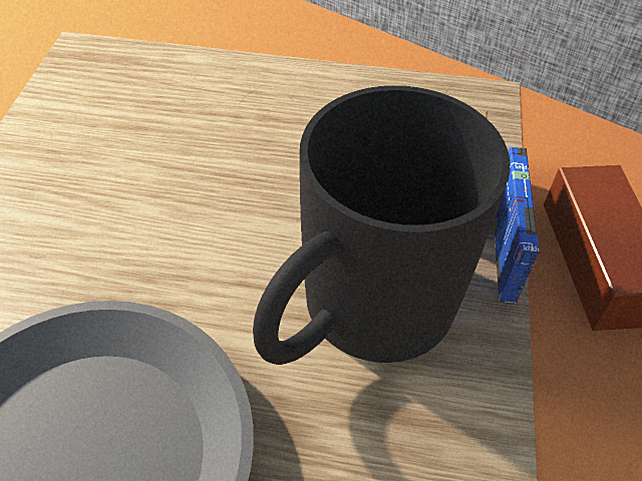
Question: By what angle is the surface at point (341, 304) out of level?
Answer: 88°

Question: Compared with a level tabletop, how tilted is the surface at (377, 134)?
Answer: 89°

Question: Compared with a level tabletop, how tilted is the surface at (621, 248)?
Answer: 0°

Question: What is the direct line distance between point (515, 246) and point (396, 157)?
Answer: 7.0 cm

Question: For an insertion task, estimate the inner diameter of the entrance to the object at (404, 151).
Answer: 7.6 cm

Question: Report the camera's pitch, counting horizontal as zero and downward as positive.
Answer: 51°

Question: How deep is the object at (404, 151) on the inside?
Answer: 9.8 cm

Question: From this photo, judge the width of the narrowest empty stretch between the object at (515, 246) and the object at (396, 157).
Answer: 2.0 cm

